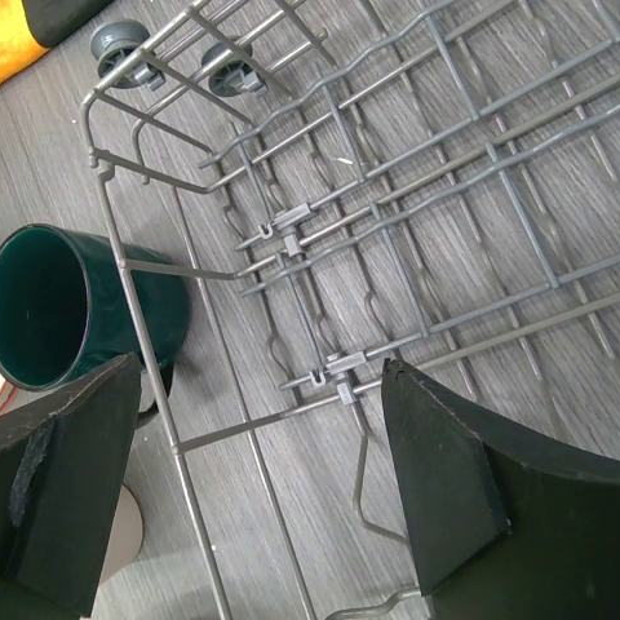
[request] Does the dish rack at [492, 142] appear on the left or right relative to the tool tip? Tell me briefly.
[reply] Right!
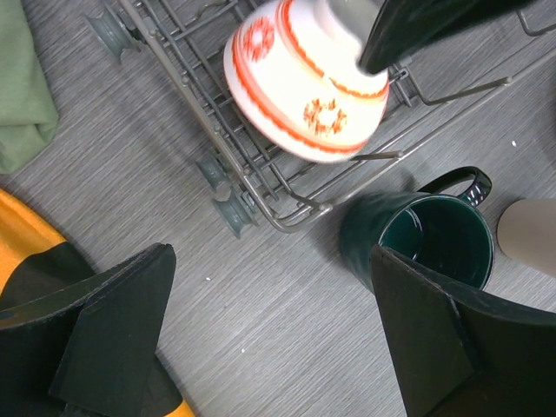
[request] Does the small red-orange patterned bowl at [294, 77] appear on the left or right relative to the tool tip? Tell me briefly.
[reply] Right!
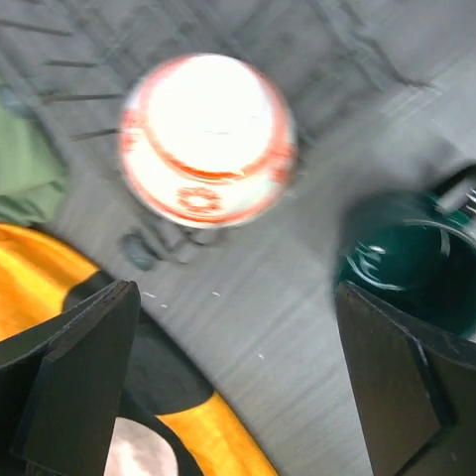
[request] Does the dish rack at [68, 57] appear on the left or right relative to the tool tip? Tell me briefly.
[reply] Left!
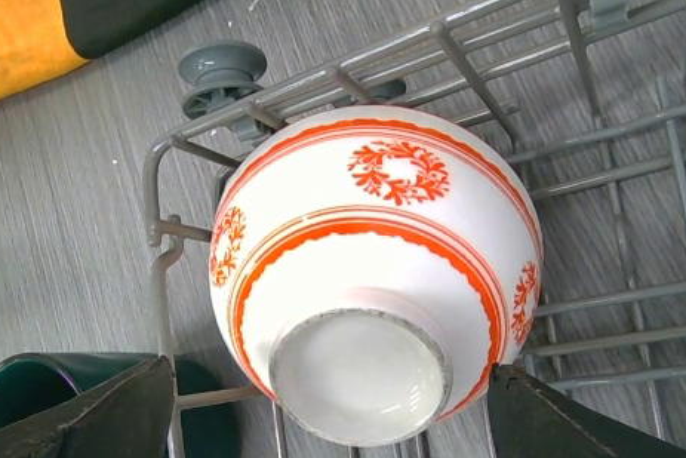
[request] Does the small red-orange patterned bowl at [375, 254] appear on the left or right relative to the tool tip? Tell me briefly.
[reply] Right!
